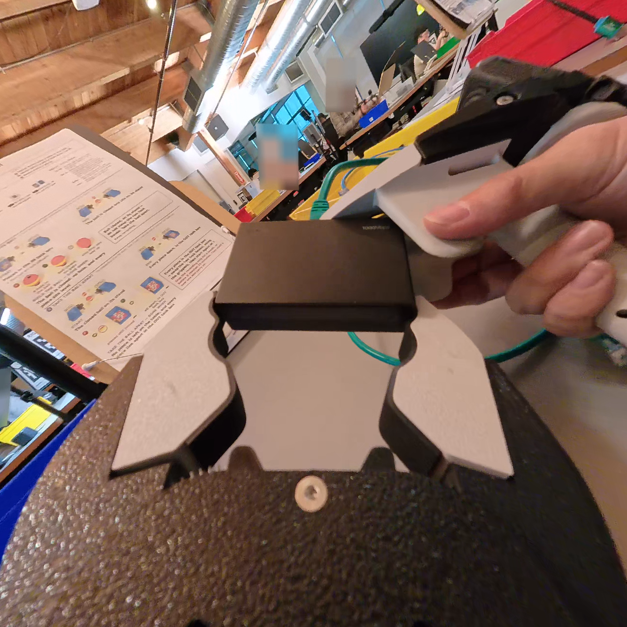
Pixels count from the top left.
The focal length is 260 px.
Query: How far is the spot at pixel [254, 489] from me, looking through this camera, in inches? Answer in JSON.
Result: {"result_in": 1.9}
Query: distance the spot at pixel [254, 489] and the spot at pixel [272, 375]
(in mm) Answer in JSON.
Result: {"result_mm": 299}
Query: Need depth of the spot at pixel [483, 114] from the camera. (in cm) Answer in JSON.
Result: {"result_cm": 11.0}
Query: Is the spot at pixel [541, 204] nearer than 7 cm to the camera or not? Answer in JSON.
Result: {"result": false}
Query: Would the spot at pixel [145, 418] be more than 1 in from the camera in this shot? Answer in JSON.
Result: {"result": true}
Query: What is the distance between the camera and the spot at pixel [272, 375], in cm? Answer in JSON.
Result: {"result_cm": 34.2}
